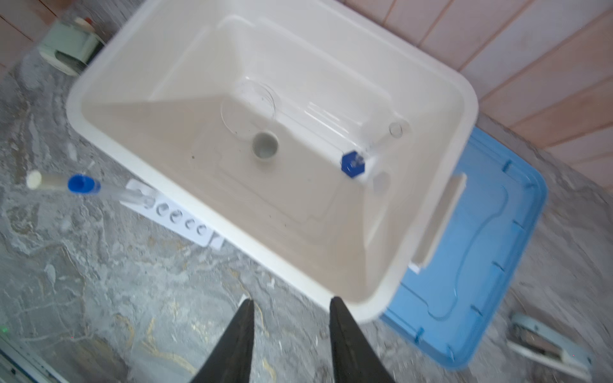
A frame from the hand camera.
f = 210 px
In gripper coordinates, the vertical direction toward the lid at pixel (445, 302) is down.
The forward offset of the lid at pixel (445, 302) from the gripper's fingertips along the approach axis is 0.155 m.
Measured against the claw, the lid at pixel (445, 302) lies right.
